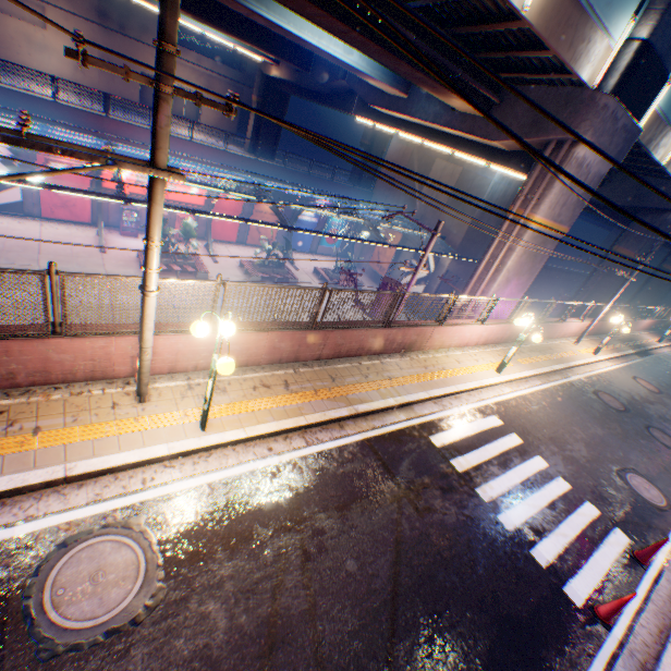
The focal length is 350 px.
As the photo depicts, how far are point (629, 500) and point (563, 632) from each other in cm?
552

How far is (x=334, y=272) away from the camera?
31.3m

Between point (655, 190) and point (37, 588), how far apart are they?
8365 mm

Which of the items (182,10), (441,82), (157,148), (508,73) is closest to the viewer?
(441,82)

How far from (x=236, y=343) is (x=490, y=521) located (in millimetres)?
6590

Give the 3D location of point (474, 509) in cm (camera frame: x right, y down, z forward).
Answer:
(295, 369, 729)

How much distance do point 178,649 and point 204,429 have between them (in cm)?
313

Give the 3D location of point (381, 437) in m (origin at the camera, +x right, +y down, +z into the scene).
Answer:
(1.10, 2.42, 8.20)

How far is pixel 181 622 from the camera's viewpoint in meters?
4.28

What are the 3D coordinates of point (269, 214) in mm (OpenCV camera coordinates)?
(-5784, -10662, 30928)

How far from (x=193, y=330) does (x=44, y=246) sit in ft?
72.5

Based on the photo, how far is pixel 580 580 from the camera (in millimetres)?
6670

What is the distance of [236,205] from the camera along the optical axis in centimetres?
2907

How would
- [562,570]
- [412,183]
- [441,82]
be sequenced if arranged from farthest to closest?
[412,183]
[562,570]
[441,82]

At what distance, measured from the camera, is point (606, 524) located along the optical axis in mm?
8218

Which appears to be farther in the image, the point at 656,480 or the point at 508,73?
the point at 508,73

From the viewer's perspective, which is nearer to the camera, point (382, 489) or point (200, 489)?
point (200, 489)

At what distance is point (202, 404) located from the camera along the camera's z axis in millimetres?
6982

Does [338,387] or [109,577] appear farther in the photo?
[338,387]

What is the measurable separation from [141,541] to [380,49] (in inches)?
563

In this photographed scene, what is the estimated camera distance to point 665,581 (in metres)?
7.33

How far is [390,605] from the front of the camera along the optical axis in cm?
520

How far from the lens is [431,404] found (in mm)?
9988
